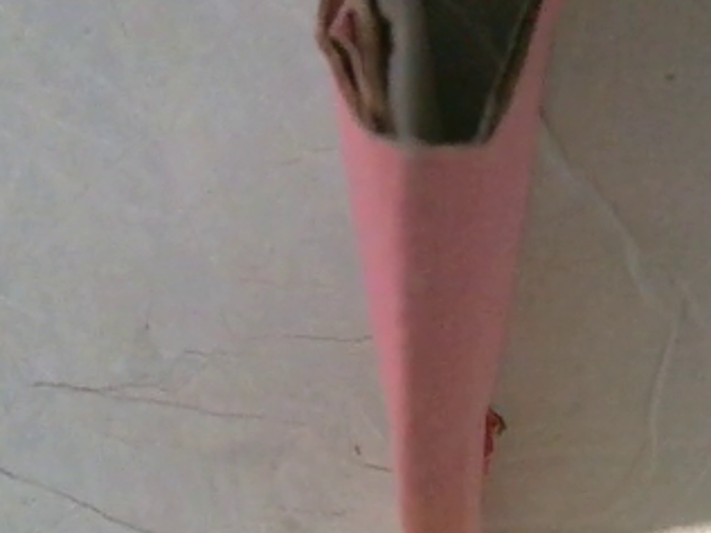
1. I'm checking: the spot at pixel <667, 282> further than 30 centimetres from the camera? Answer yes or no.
No.
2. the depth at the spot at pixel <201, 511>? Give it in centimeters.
15.8 centimetres.
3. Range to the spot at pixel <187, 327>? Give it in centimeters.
16.1 centimetres.
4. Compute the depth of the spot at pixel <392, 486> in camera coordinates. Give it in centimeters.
15.5 centimetres.
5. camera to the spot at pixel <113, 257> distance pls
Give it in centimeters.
16.3 centimetres.
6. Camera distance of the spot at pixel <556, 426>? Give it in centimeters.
15.4 centimetres.
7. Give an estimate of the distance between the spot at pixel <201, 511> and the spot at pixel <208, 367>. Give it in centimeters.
2.5 centimetres.
